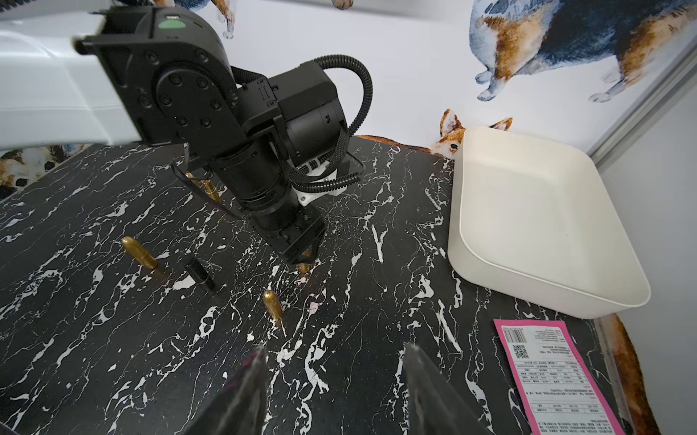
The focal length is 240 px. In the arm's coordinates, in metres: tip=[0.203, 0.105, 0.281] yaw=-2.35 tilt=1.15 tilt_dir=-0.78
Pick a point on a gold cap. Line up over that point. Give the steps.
Gold cap: at (131, 245)
Spot straight below the gripper: (337, 411)
Error right in the picture ≈ -0.314 m
Error up in the picture ≈ 0.184 m
Picture right, in the arm's axes = (cos(yaw), sin(yaw)) = (cos(-2.35), sin(-2.35)) = (-0.703, -0.711)
Picture up, in the arm's axes = (-sin(yaw), cos(yaw)) = (0.711, -0.703)
Move = error right * picture right + error up * picture up = -0.314 * (-0.703, -0.711) + 0.184 * (0.711, -0.703) = (0.352, 0.094) m
Goal = tip + move = (0.203, 0.105) + (0.352, 0.094) = (0.555, 0.199) m
Distance to move = sqrt(0.352^2 + 0.094^2) = 0.364 m
Lined up to begin with (within 0.02 m)? 0.364 >= 0.02, so no
